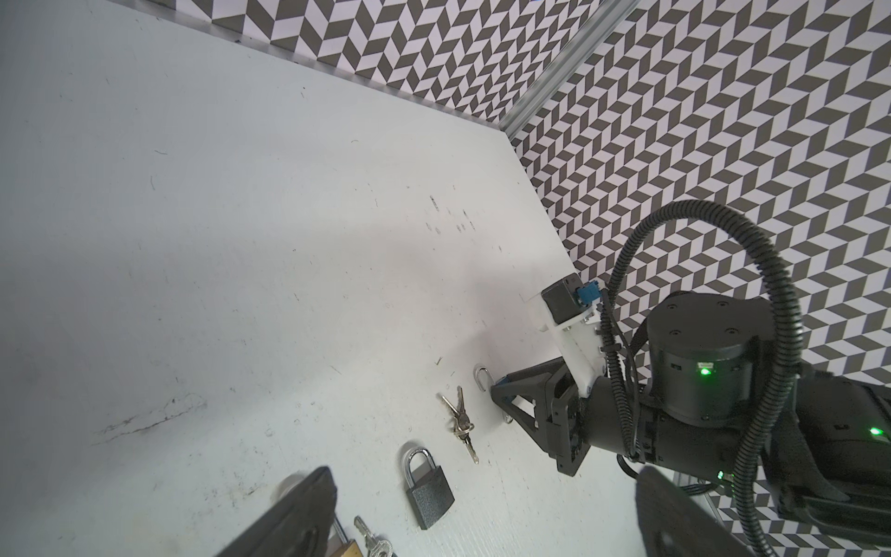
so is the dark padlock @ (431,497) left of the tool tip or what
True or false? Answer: True
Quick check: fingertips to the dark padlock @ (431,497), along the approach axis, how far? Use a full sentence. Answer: In the pointing direction, the distance still to close between the jaws and the dark padlock @ (431,497) is 3.6 in.
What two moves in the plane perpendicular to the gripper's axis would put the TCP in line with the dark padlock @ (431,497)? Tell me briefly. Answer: Move 1.4 in to the left and 5.6 in down.
